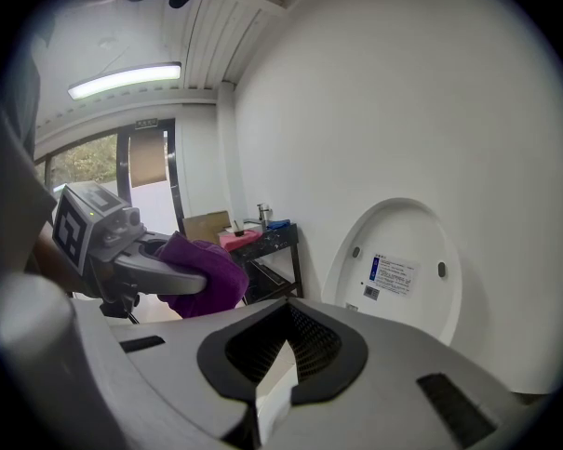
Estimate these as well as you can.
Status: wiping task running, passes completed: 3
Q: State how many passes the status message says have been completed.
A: The status message says 3 passes have been completed.
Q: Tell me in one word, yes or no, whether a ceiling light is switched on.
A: Yes
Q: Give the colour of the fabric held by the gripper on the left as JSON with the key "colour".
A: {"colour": "purple"}
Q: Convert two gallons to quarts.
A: 8 quarts
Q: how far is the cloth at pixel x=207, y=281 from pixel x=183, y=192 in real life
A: 2.09 metres
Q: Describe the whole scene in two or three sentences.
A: A wide-angle wrist view shows a room with plain white walls, a lit ceiling light and a glazed door at the far end. On the left, a gripper with a black-and-white marker holds some fabric, and a dark table with a tap stands further back. A white oval object with a printed label leans against the wall on the right.
